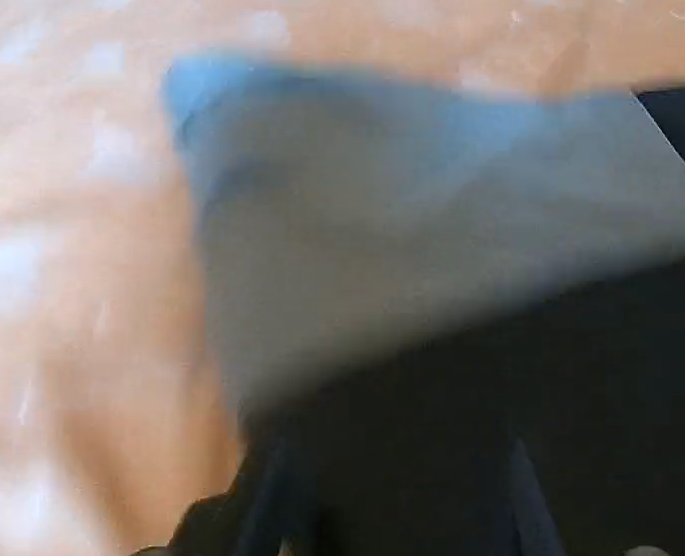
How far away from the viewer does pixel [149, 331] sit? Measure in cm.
Close to 20.6 cm.

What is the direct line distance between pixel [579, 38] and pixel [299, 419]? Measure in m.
Approximately 0.306 m.

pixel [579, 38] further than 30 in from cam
Nope.

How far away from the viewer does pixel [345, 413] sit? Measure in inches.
Depth: 6.7 in.

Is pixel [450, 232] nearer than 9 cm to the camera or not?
Nope.

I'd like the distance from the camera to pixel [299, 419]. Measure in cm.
Depth: 17.3 cm.

